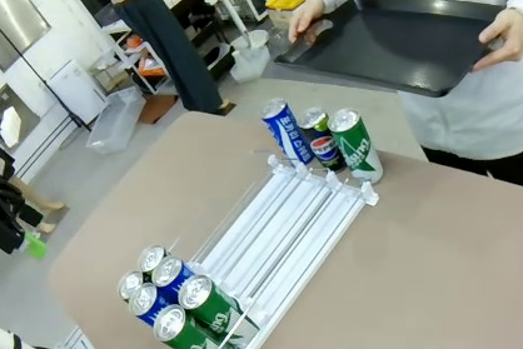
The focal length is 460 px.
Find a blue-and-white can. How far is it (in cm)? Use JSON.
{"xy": [278, 116], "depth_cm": 77.0}
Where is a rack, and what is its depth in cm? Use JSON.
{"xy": [273, 242], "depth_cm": 76.1}
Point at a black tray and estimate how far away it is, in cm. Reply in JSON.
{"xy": [403, 43], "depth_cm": 63.5}
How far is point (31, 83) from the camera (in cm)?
360.0
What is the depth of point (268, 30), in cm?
337.5
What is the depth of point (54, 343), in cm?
232.7
